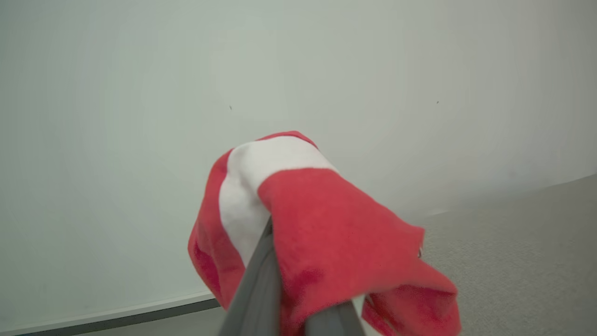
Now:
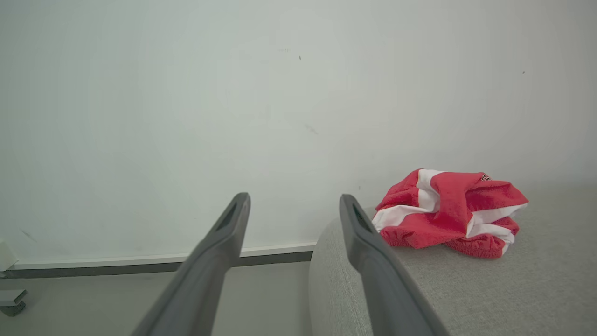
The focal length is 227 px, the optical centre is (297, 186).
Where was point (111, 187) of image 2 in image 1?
[66, 245]
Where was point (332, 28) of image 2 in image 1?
[271, 79]
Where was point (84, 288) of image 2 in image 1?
out of view
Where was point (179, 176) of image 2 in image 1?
[135, 227]
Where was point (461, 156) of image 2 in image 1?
[411, 181]
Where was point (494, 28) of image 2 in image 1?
[421, 66]
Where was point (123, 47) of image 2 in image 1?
[69, 109]
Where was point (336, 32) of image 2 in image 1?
[276, 82]
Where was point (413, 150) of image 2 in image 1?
[364, 181]
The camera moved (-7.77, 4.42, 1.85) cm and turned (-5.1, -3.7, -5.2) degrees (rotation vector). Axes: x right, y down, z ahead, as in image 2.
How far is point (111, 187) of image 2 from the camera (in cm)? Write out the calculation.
Same point in image 1: (66, 245)
Lens distortion: too large to triangulate
Depth by eye ≈ 61.2 cm
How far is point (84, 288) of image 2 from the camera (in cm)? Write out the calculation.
Same point in image 1: out of view, so can't triangulate
Depth by eye ≈ 70.0 cm
